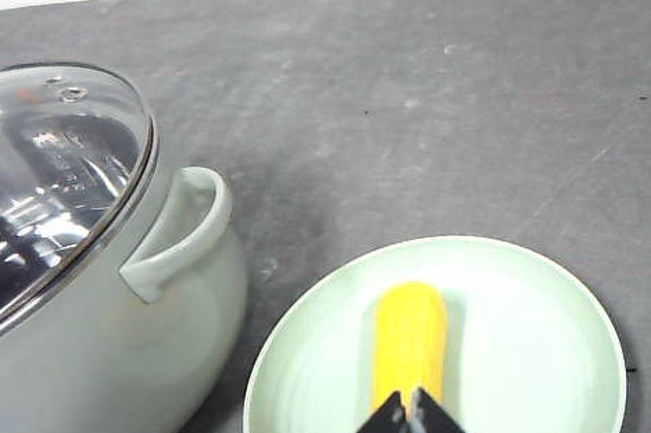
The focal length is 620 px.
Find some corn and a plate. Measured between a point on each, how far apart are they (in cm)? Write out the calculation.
Corn: pixel (411, 330), depth ≈ 33.3 cm
Plate: pixel (537, 357), depth ≈ 34.8 cm
Offset in the image plane ≈ 7.2 cm
Depth offset = 34.8 - 33.3 = 1.5 cm
Straight-line distance = √(offset in the image plane² + depth offset²) = √(7.2² + 1.5²) = 7.4 cm
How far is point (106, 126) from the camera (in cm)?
37.0
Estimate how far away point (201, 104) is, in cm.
61.6
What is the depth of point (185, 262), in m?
0.288
